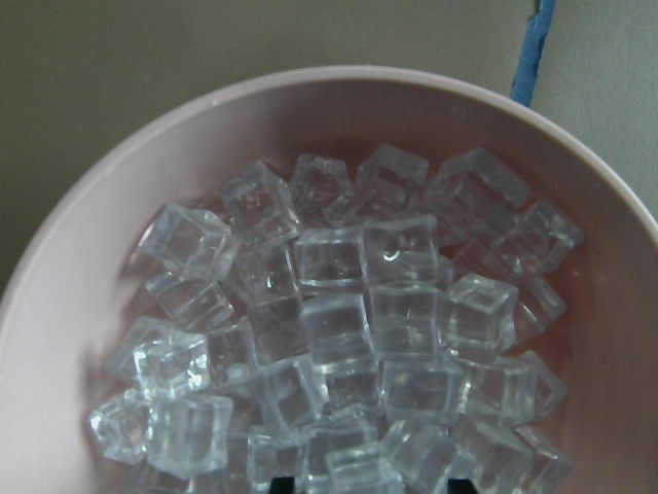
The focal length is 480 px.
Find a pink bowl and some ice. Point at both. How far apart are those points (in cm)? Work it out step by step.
Pink bowl: at (69, 304), depth ≈ 14.5 cm
Ice: at (188, 426), depth ≈ 16.1 cm
Gap across the image ≈ 5.4 cm
Depth gap = 16.1 - 14.5 = 1.6 cm
Total distance = √(gap across the image² + depth gap²) = √(5.4² + 1.6²) = 5.6 cm
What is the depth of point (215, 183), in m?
0.167
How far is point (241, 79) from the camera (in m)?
0.218
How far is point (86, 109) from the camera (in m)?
0.217
